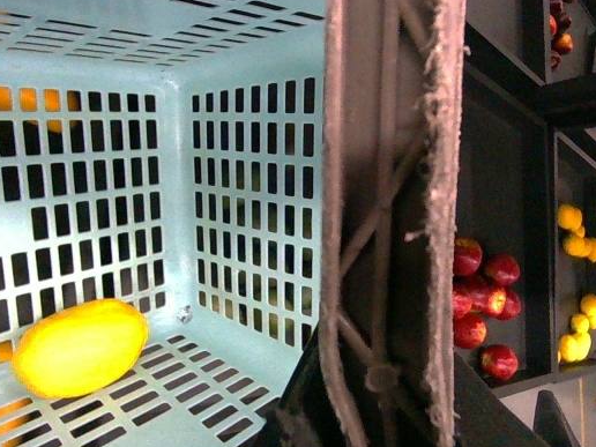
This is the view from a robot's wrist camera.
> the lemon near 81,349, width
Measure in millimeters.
A gripper closing on the lemon near 81,349 needs an opening of about 56mm.
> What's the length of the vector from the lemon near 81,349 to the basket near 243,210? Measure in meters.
The segment joining the lemon near 81,349 and the basket near 243,210 has a length of 0.135m.
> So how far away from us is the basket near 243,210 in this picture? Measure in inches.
The range from the camera to the basket near 243,210 is 12.9in.
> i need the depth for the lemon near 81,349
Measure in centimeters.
Seen from the camera, the lemon near 81,349 lies at a depth of 28.7cm.
